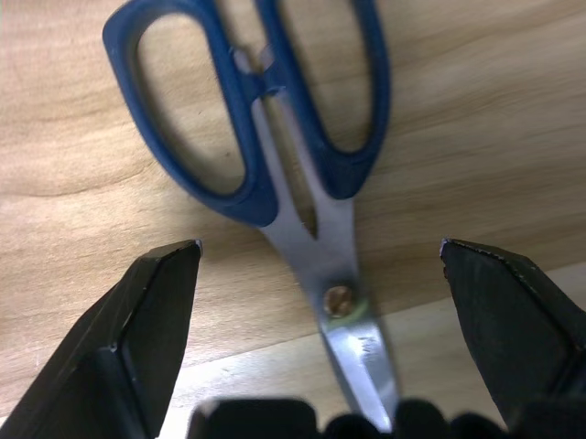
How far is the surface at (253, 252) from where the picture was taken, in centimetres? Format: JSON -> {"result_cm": 11.9}
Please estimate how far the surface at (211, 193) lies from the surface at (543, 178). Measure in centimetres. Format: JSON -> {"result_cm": 11.5}
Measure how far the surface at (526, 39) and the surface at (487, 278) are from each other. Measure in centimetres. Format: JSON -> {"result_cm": 9.3}
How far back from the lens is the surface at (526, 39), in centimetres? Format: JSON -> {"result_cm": 12.2}
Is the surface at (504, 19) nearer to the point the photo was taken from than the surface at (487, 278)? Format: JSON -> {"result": false}
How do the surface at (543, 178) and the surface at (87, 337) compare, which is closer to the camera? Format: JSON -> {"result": "surface at (87, 337)"}
